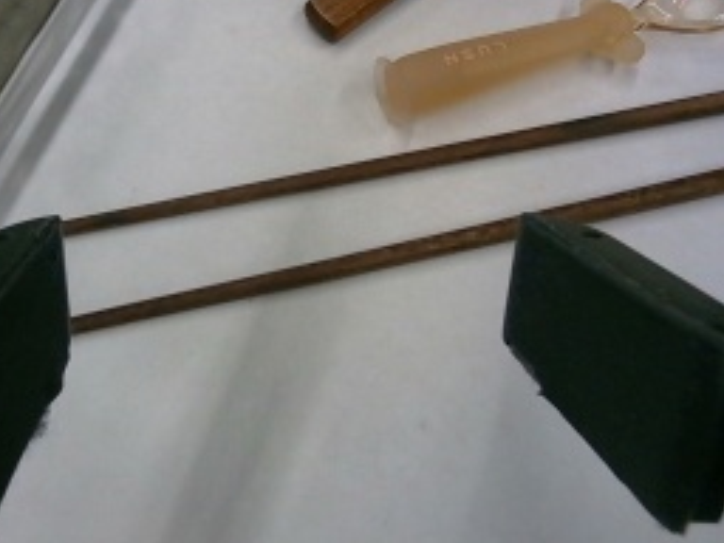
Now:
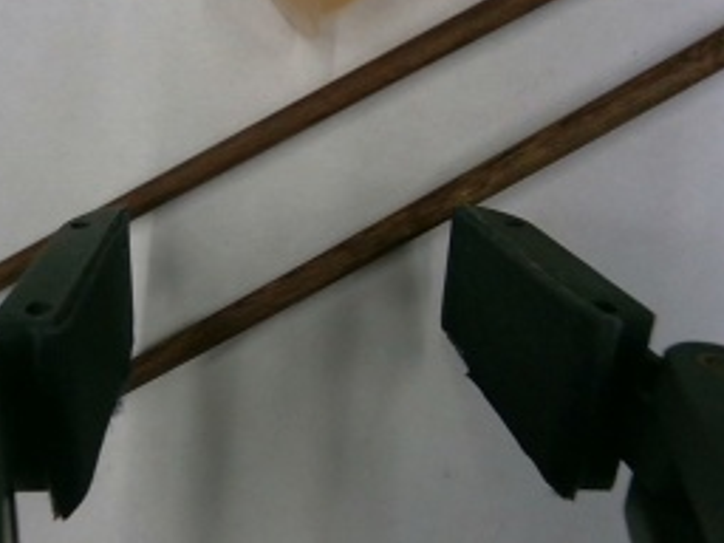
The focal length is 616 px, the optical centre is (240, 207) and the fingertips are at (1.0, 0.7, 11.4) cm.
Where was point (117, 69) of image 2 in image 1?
[277, 115]
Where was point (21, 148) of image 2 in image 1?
[205, 142]
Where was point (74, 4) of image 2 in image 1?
[264, 76]
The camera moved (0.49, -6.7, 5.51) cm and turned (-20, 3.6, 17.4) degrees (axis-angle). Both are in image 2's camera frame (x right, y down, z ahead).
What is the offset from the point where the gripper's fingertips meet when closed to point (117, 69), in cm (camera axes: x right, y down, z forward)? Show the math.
Match in image 1: (277, 115)
Lens distortion: small
Without the rotation = (277, 115) rotated by (20, -3.6, -17.4) degrees = (172, -126)
Shift in y = -126 - 69 = -195 px
Pixels from centre = -126 - 207 = -333 px
Depth = (focal length × move down - pixels from centre × move ahead) / shift = (616 × (-6.7) - (-333) × 5.51) / (-195) = (-4127.2 - (-1834.83)) / (-195) = -2292.37 / (-195) = 11.8 cm
Right of the camera = (x - centre x) × depth / focal length = (117 - 240) × 11.8 / 616 = -2.4 cm
Down from the camera = (y - centre y) × depth / focal length = (69 - 207) × 11.8 / 616 = -2.6 cm
From the fingertips = (right, down, depth) - fingertips = (-2.4, -2.6, 11.8) - (1.0, 0.7, 11.4) = (-3.4, -3.3, 0.4) cm
Between the fingers? no
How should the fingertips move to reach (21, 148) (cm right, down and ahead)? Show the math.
Match in image 1: (205, 142)
Lens distortion: small
Without the rotation = (205, 142) rotated by (20, -3.6, -17.4) degrees = (106, -69)
Shift in y = -69 - 148 = -217 px
Pixels from centre = -69 - 207 = -276 px
Depth = (focal length × move down - pixels from centre × move ahead) / shift = (616 × (-6.7) - (-276) × 5.51) / (-217) = (-4127.2 - (-1520.76)) / (-217) = -2606.44 / (-217) = 12.0 cm
Right of the camera = (x - centre x) × depth / focal length = (21 - 240) × 12.0 / 616 = -4.3 cm
Down from the camera = (y - centre y) × depth / focal length = (148 - 207) × 12.0 / 616 = -1.1 cm
From the fingertips = (right, down, depth) - fingertips = (-4.3, -1.1, 12.0) - (1.0, 0.7, 11.4) = (-5.3, -1.8, 0.6) cm
Between the fingers? no
